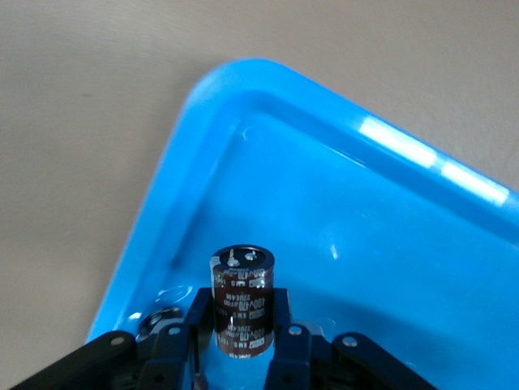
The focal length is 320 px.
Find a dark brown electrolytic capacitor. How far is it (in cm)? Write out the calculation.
Location: (242, 296)
Endpoints: (242, 244), (242, 357)
Size in pixels = 357 - 244 = 113 px
True size: about 5.2 cm
Depth = focal length * true size / size in pixels = 320 * 5.2 / 113 = 14.7 cm
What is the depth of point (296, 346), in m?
0.11
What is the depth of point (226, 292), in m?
0.14
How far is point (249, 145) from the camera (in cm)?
18.6
